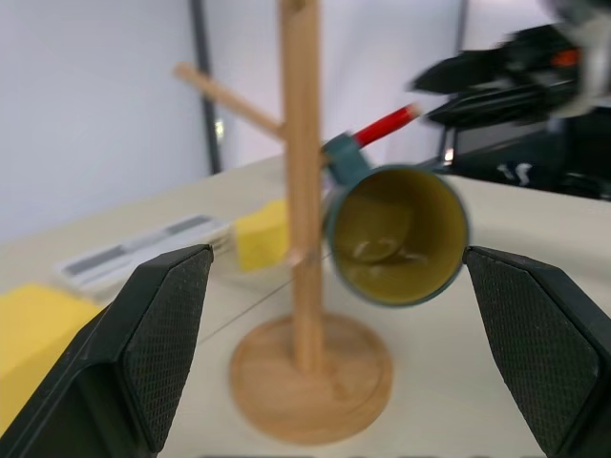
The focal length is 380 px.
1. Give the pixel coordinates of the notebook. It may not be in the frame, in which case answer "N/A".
N/A
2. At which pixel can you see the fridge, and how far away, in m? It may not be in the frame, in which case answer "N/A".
N/A
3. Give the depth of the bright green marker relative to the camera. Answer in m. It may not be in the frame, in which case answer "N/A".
N/A
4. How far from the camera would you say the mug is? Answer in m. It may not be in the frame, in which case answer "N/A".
0.242 meters.
